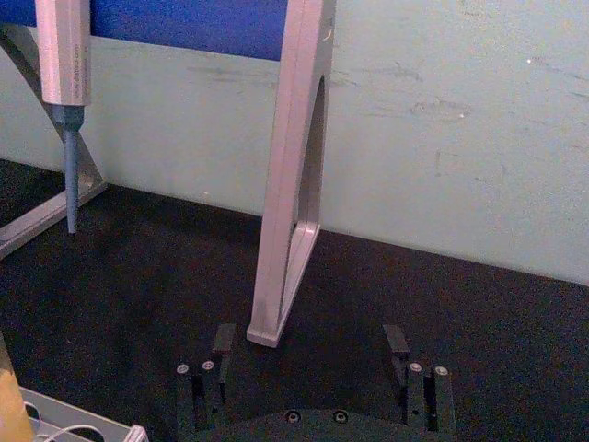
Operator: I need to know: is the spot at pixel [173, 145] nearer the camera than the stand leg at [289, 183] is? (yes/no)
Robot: no
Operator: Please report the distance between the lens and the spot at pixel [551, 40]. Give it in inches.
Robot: Looks like 11.3 inches.
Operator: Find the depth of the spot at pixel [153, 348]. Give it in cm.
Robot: I'd estimate 28.0 centimeters.
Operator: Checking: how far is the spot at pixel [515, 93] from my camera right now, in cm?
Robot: Estimated at 31.2 centimeters.
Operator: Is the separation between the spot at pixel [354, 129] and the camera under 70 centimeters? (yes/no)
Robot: yes
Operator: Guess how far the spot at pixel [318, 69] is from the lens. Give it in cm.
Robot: Depth: 23.0 centimeters.
